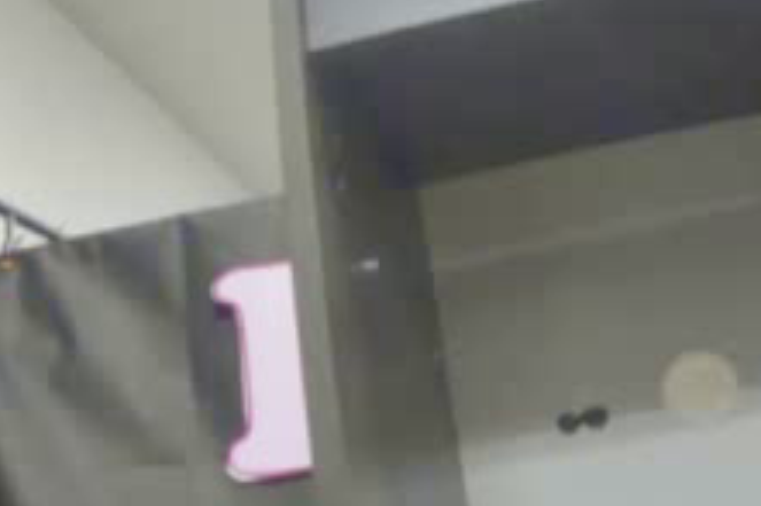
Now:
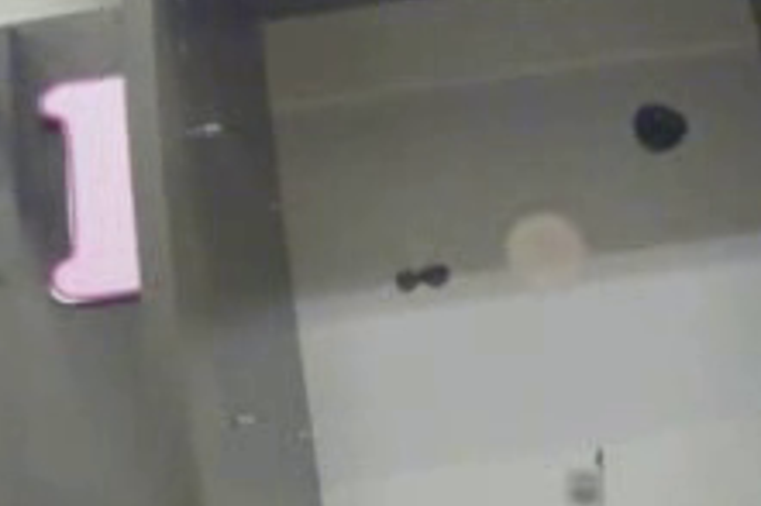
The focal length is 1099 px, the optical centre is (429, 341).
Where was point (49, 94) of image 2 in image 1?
[221, 281]
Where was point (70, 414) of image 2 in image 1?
out of view
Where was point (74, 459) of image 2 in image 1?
out of view
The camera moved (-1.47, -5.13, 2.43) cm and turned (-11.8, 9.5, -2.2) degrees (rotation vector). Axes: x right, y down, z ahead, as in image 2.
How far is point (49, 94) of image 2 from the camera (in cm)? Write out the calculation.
Same point in image 1: (221, 281)
Lens distortion: too large to triangulate
Depth ≈ 143.8 cm
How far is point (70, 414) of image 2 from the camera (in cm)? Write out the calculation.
Same point in image 1: out of view, so can't triangulate
Depth ≈ 124.7 cm
